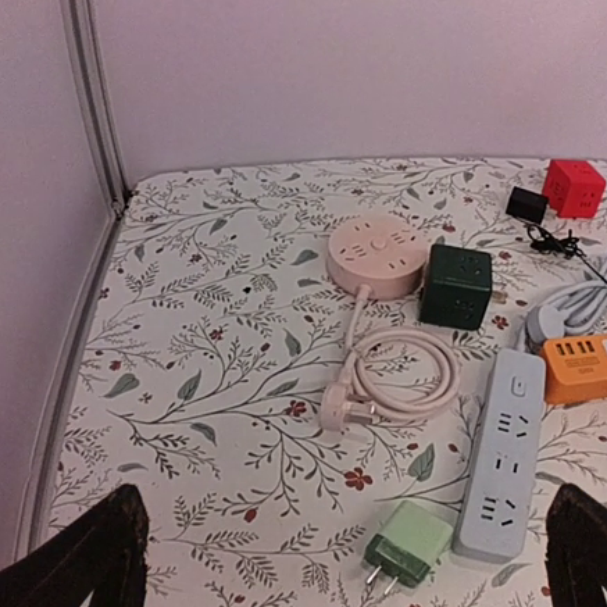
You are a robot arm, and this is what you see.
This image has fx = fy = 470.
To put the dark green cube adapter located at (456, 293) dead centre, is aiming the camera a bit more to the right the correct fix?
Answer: yes
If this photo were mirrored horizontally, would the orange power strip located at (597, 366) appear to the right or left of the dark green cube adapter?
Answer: left
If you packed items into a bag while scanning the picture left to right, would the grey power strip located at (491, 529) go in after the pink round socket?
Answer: yes
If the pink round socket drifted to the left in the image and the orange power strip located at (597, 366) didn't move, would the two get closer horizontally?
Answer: no
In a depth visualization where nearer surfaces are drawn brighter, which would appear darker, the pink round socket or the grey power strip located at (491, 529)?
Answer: the pink round socket
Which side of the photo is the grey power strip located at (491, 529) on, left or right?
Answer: right
